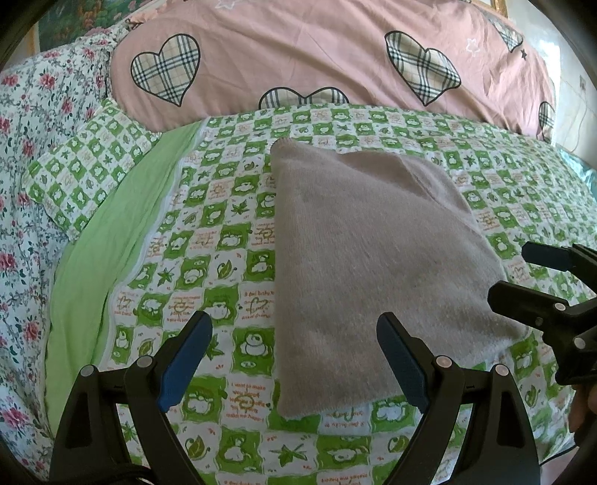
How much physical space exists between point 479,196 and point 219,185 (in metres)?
0.43

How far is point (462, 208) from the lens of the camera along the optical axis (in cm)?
21.4

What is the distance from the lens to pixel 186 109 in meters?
0.47

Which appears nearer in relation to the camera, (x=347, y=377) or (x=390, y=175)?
(x=347, y=377)

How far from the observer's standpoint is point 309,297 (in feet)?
0.55

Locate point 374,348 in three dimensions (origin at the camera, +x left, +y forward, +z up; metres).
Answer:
(-0.058, 0.147, -0.071)

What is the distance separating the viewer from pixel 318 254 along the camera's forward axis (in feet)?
0.61

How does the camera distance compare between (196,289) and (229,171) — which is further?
(229,171)

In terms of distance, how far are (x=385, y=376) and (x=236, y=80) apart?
0.58 m

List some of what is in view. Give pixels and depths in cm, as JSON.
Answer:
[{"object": "pink heart quilt", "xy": [317, 56], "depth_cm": 36.0}]

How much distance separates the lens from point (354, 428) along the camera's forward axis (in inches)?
5.46

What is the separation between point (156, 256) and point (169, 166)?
227 mm

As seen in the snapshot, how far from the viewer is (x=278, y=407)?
14.4 centimetres

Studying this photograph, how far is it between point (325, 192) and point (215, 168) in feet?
0.81

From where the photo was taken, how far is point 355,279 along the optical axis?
173 millimetres

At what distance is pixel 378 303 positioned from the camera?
0.534ft

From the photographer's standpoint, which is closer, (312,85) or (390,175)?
(390,175)

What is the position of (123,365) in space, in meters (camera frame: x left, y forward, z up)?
(0.188, 0.179, -0.128)
